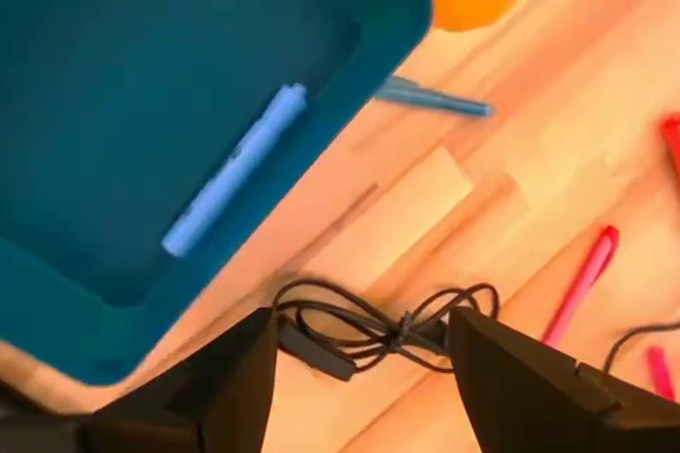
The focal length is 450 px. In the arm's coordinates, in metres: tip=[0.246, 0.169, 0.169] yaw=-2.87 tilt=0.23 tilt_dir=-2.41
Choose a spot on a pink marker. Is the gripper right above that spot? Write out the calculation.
Pink marker: pixel (603, 250)
Spot straight below the gripper: (282, 213)
Gap right in the image: about 0.252 m
Gap up in the image: about -0.039 m
Image right, in the arm's axes = (cos(yaw), sin(yaw)) = (cos(-2.87), sin(-2.87)) = (-0.963, -0.268)
Image up, in the arm's axes = (-sin(yaw), cos(yaw)) = (0.268, -0.963)
Move = gap right * image right + gap up * image up = 0.252 * (-0.963, -0.268) + (-0.039) * (0.268, -0.963) = (-0.253, -0.030) m
Goal = tip + move = (0.246, 0.169) + (-0.253, -0.030) = (-0.007, 0.139) m
Length of the move = sqrt((-0.253)^2 + (-0.030)^2) = 0.255 m
Lined up (within 0.02 m)? 0.255 >= 0.02, so no
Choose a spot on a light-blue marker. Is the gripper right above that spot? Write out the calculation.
Light-blue marker: pixel (287, 104)
Spot straight below the gripper: (282, 213)
Gap right in the image: about 0.002 m
Gap up in the image: about 0.065 m
Image right, in the arm's axes = (cos(yaw), sin(yaw)) = (cos(-2.87), sin(-2.87)) = (-0.963, -0.268)
Image up, in the arm's axes = (-sin(yaw), cos(yaw)) = (0.268, -0.963)
Move = gap right * image right + gap up * image up = 0.002 * (-0.963, -0.268) + 0.065 * (0.268, -0.963) = (0.015, -0.063) m
Goal = tip + move = (0.246, 0.169) + (0.015, -0.063) = (0.261, 0.106) m
Length of the move = sqrt(0.015^2 + (-0.063)^2) = 0.065 m
Lined up (within 0.02 m)? 0.065 >= 0.02, so no
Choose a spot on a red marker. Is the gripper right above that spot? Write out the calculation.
Red marker: pixel (679, 131)
Spot straight below the gripper: (282, 213)
Gap right in the image: about 0.290 m
Gap up in the image: about 0.051 m
Image right, in the arm's axes = (cos(yaw), sin(yaw)) = (cos(-2.87), sin(-2.87)) = (-0.963, -0.268)
Image up, in the arm's axes = (-sin(yaw), cos(yaw)) = (0.268, -0.963)
Move = gap right * image right + gap up * image up = 0.290 * (-0.963, -0.268) + 0.051 * (0.268, -0.963) = (-0.266, -0.127) m
Goal = tip + move = (0.246, 0.169) + (-0.266, -0.127) = (-0.020, 0.042) m
Length of the move = sqrt((-0.266)^2 + (-0.127)^2) = 0.295 m
Lined up (within 0.02 m)? 0.295 >= 0.02, so no
